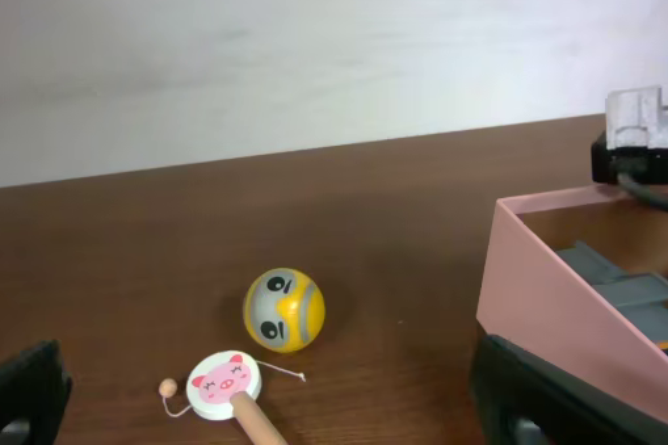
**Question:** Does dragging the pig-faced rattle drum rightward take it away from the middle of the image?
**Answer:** no

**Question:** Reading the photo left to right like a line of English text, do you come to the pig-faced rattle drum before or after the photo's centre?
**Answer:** before

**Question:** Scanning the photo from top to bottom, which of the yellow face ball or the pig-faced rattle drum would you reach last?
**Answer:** the pig-faced rattle drum

